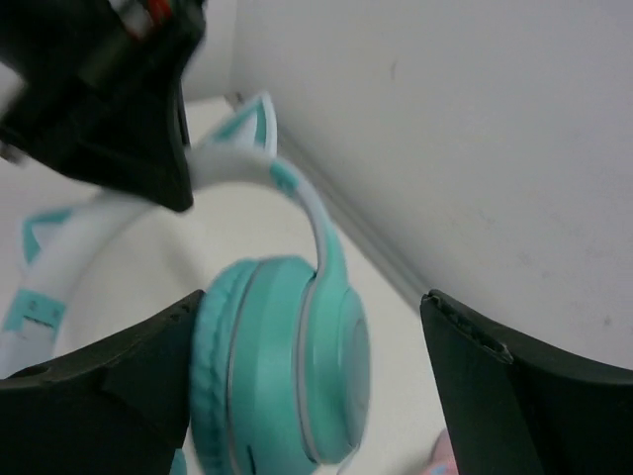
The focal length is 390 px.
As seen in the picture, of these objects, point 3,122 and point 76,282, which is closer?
point 3,122

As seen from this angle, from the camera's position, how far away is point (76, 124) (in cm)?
16.1

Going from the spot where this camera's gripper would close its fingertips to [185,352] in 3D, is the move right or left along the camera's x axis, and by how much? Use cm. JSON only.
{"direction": "left", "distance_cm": 4.1}

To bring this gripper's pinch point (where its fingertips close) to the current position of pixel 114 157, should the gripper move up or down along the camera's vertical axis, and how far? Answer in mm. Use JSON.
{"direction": "up", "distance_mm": 64}

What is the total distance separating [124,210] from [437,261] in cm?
45.6

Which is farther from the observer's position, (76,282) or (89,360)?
(76,282)

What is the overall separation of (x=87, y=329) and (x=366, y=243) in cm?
38.2

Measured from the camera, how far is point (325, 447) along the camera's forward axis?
0.122 meters

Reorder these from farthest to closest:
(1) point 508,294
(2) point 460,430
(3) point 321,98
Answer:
1. (3) point 321,98
2. (1) point 508,294
3. (2) point 460,430

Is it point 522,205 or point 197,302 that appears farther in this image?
point 522,205

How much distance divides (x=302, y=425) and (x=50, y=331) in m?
0.167

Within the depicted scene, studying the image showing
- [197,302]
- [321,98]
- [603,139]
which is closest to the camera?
[197,302]

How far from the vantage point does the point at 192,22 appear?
0.145 meters

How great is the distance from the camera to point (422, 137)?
0.520 m

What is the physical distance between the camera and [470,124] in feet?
1.520

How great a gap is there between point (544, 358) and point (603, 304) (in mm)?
429

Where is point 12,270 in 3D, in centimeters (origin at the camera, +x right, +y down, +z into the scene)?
(-34.2, 3.4, 42.6)

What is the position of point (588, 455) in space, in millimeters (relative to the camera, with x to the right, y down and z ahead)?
(43, 34, 61)

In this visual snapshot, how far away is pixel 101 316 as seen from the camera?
41.9 centimetres

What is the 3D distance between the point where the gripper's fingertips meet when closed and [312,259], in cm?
39.2

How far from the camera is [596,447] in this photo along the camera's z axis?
0.059 meters

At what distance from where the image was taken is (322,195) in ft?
2.110

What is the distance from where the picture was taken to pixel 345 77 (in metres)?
0.583

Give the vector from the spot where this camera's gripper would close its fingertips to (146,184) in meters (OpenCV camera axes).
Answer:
(-0.092, -0.053, 0.059)

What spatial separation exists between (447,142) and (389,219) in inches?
6.35

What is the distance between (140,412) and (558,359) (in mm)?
94

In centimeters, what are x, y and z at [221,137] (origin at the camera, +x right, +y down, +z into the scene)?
(-5.8, -5.9, 22.3)
